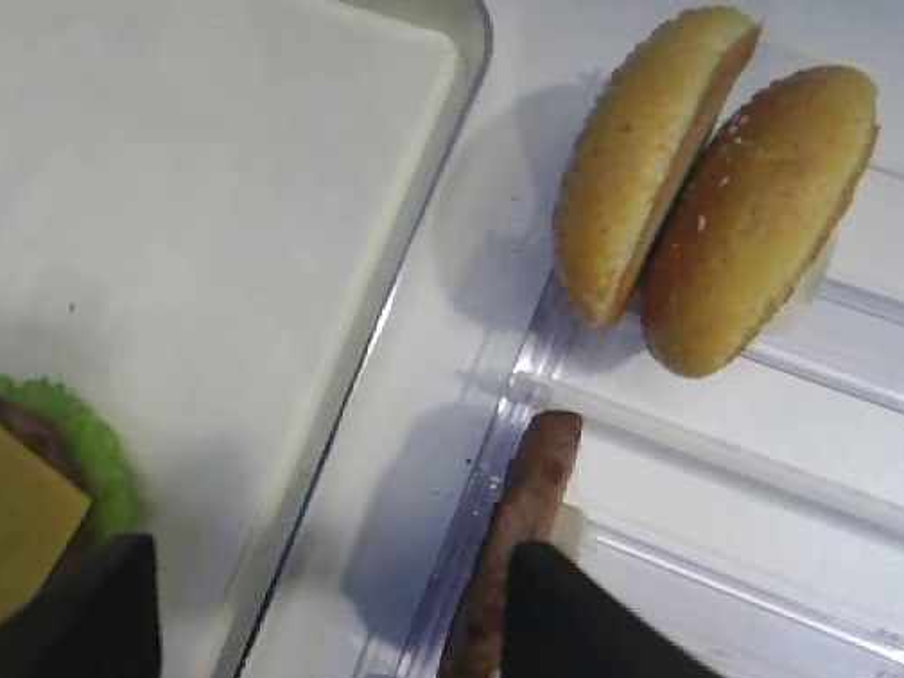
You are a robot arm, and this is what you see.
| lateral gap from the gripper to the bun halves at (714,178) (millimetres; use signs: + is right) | 100 |
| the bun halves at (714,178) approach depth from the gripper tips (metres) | 0.135 |
